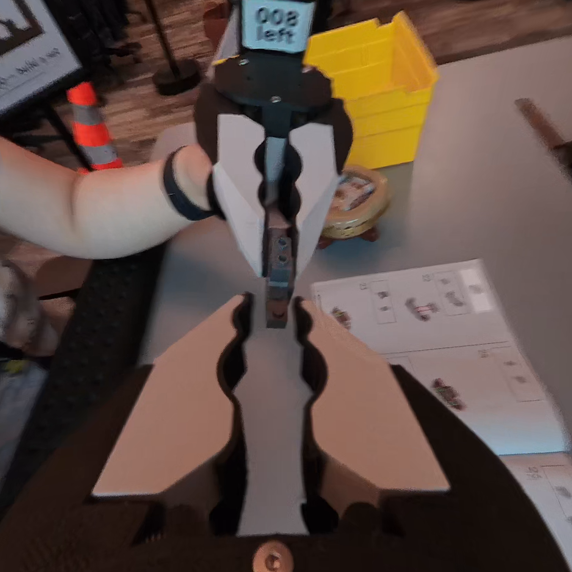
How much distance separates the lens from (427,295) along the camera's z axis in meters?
0.351

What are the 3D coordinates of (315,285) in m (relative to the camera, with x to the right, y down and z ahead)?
(0.031, 0.003, 0.385)

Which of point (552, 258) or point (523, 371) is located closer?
point (523, 371)

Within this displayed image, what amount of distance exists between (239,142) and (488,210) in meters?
0.336

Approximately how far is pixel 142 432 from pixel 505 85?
27.31 inches

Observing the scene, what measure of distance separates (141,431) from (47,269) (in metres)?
0.695

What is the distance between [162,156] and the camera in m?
0.634

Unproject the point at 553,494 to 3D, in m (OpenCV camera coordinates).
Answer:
(0.185, 0.146, 0.225)

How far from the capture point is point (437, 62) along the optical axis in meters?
2.186

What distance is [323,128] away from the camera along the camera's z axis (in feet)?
0.692

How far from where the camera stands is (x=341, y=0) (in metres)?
3.077

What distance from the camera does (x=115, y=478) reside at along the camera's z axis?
0.061 metres

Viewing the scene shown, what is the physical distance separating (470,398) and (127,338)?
334 millimetres

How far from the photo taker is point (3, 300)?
14.29 inches

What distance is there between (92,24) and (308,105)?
3.471 metres

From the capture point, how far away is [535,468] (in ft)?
0.778

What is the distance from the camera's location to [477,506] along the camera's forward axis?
5.7cm

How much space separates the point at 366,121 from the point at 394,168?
0.265 feet

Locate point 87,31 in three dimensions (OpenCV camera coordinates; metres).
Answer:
(-1.502, -1.873, 2.772)
